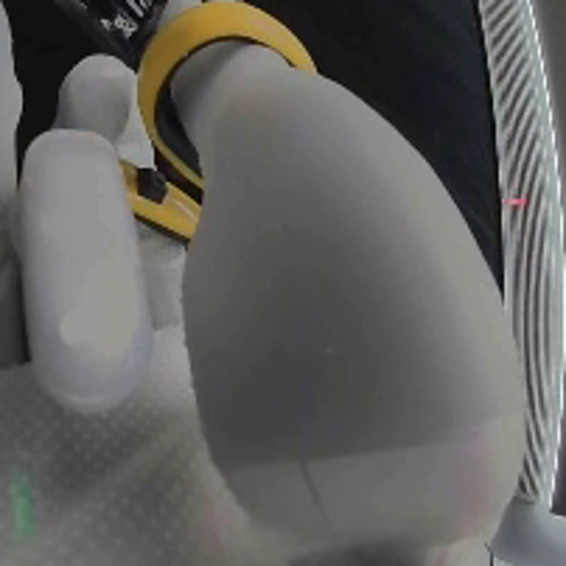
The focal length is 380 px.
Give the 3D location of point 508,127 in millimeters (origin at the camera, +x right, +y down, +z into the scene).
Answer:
(856, -400, 1233)

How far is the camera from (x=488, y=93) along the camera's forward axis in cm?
129.1

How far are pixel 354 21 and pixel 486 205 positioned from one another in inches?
29.86

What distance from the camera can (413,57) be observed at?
3.367 ft

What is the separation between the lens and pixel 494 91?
1.247m

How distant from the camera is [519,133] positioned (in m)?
1.207

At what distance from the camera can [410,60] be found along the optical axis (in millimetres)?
1016

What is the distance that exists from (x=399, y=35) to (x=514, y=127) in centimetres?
58.1

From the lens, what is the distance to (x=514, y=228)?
1276mm

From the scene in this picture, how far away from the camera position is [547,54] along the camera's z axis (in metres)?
1.074

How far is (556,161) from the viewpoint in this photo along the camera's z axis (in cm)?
112.0

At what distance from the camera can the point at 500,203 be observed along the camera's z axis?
1325mm

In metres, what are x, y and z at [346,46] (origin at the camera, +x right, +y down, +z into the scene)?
(0.172, -0.463, 0.859)

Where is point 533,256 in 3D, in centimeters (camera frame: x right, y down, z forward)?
(90.4, -2.0, 123.2)
